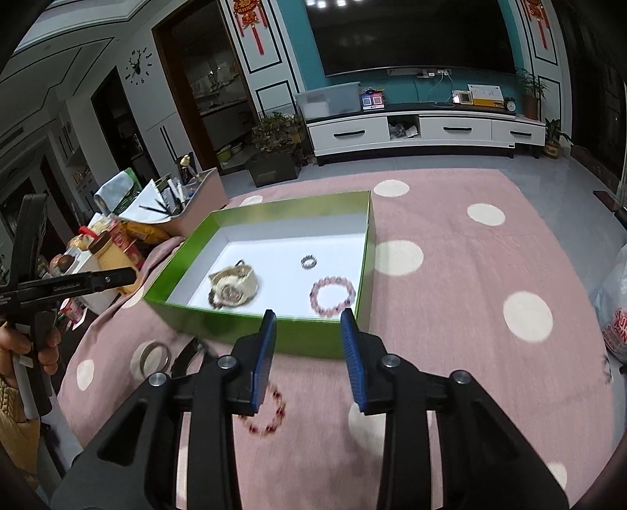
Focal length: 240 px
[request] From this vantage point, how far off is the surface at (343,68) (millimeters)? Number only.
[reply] 1481
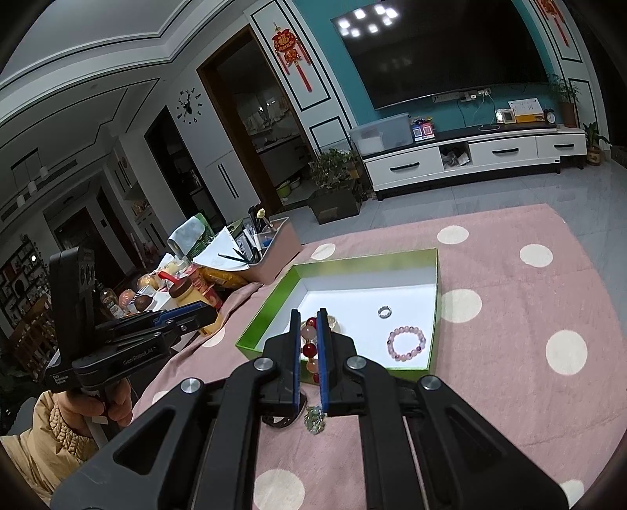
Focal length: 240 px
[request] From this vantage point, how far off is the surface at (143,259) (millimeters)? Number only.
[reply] 3747
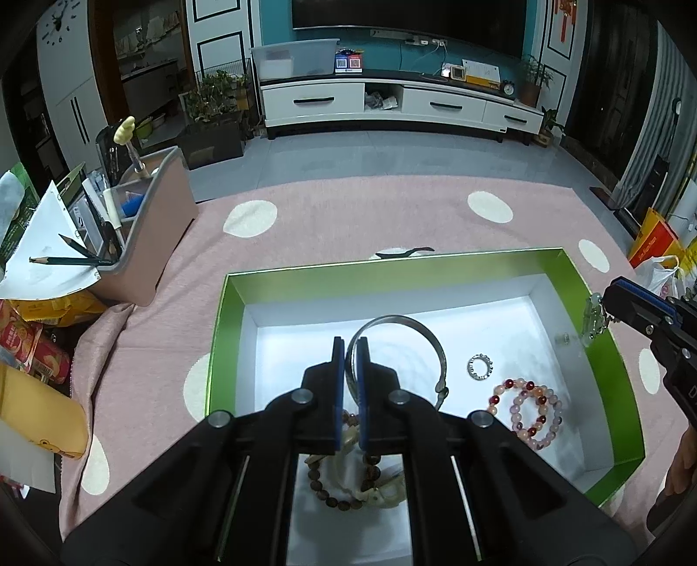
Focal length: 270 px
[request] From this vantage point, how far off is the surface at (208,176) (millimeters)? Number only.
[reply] 1235
